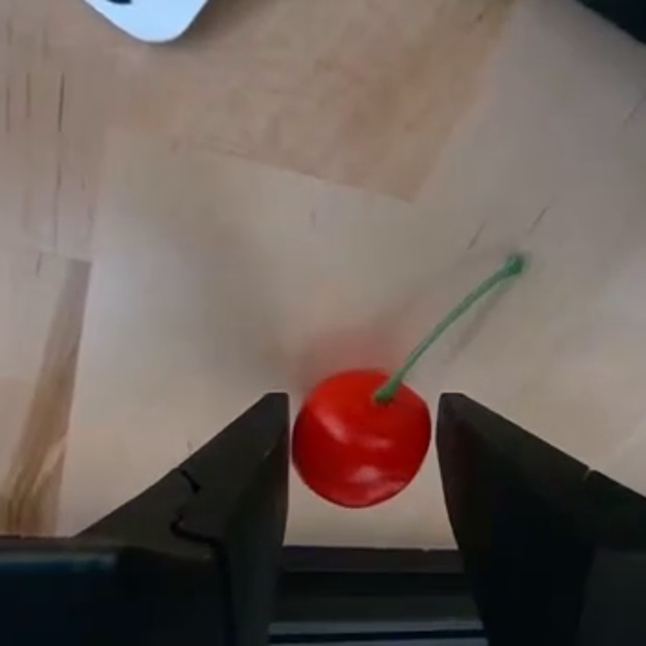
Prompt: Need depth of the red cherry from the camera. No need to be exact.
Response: 10 cm

